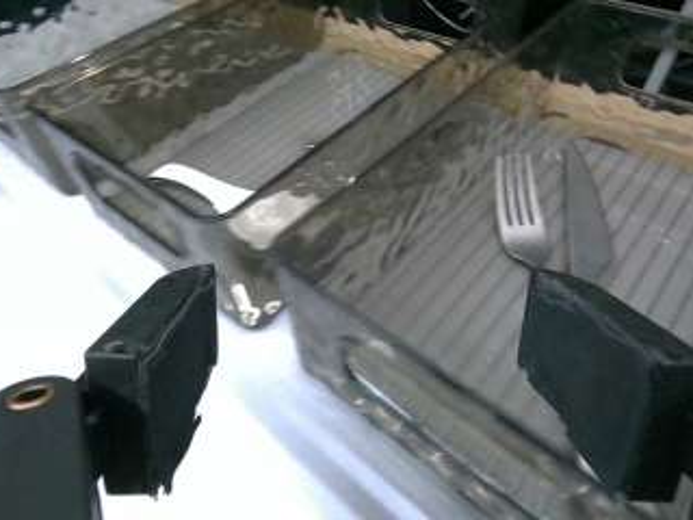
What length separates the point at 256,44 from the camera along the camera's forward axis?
0.353 metres

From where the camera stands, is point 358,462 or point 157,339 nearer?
point 157,339

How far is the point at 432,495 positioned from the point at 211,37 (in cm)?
30.8

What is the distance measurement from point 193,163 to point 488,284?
0.673 ft

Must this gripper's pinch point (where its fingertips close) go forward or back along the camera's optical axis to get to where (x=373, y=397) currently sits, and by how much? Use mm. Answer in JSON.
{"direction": "forward", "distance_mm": 60}

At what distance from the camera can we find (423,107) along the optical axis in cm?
25.0

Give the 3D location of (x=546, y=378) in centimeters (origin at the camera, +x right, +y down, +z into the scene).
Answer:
(3.9, 2.3, 9.5)

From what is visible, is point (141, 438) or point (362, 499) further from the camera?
point (362, 499)

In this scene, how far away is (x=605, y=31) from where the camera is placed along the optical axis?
28.5 centimetres

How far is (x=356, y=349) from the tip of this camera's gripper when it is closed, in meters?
0.050

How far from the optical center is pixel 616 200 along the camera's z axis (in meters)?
0.274

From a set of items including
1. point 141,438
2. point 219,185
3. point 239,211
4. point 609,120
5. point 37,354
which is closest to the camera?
point 141,438

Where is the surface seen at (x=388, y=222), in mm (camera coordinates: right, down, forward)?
(19, -18, 221)

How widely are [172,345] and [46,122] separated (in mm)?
205

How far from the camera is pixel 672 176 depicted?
28.5cm

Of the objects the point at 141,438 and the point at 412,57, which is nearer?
the point at 141,438

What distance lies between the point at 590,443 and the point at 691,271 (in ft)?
0.676

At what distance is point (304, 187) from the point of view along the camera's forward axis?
7.76 inches

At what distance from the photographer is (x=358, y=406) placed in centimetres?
19.0

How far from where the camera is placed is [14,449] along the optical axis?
51 mm

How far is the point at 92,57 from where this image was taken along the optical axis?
0.265m

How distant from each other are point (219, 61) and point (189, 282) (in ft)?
0.964

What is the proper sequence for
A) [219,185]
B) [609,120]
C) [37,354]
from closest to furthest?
[37,354], [219,185], [609,120]

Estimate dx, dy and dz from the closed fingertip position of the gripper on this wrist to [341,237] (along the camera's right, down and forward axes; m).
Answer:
(-0.005, -0.016, 0.080)

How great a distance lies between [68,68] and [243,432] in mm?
223

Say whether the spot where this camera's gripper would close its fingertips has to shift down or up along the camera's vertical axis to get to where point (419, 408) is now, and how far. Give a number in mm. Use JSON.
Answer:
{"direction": "down", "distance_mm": 41}

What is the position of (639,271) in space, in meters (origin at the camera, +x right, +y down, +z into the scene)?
(0.146, 0.006, 0.241)
